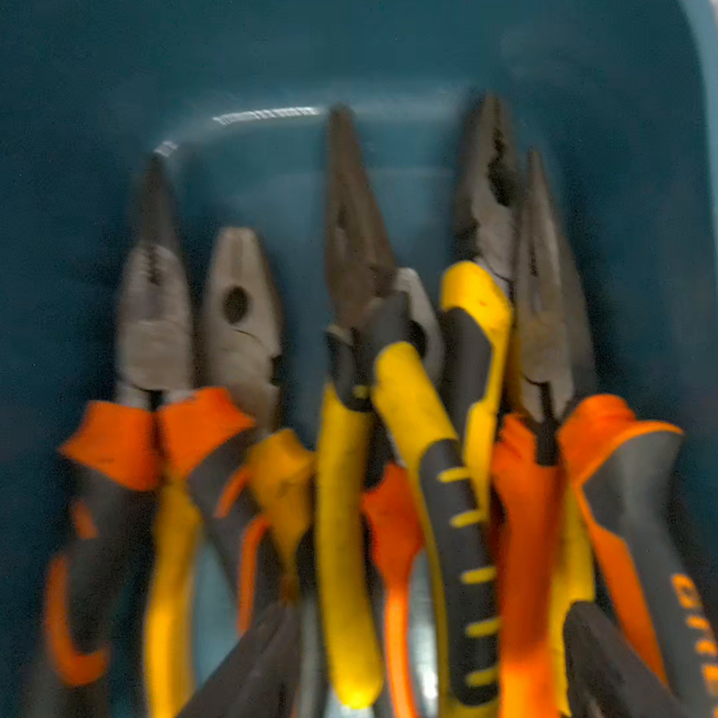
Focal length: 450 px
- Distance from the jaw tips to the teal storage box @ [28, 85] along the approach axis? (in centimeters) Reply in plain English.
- The forward offset of the teal storage box @ [28, 85] from the gripper's fingertips along the gripper's axis is 5.8 centimeters.
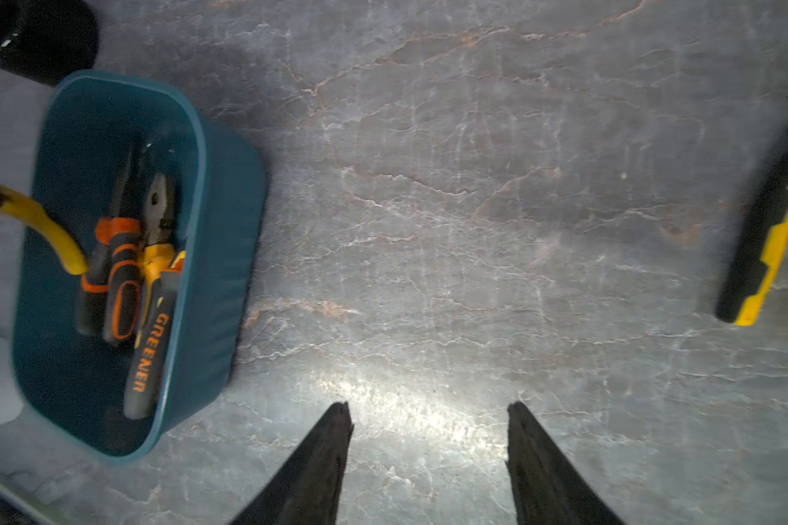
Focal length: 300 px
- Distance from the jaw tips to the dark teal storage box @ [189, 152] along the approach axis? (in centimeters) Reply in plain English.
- The forward offset of the dark teal storage box @ [189, 152] from the gripper's fingertips along the gripper's axis is 20.7 centimeters.
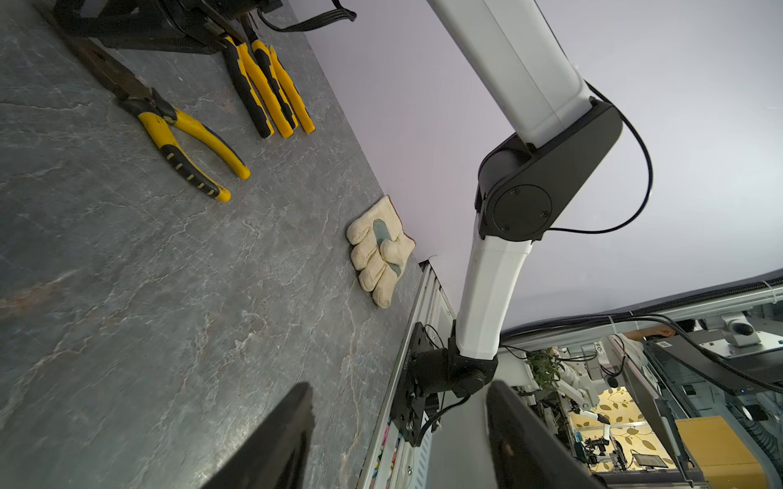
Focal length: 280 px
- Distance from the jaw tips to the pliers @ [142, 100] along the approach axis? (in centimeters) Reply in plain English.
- The forward offset of the pliers @ [142, 100] from the gripper's fingertips along the gripper's axis is 18.9 centimeters.
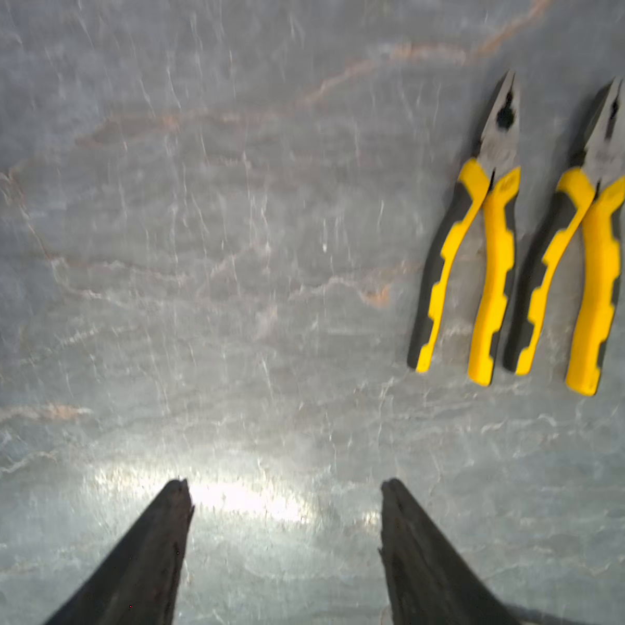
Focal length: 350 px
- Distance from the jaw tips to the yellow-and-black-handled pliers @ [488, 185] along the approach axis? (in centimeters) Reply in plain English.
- The forward offset of the yellow-and-black-handled pliers @ [488, 185] from the gripper's fingertips along the gripper's axis is 15.8 centimeters.
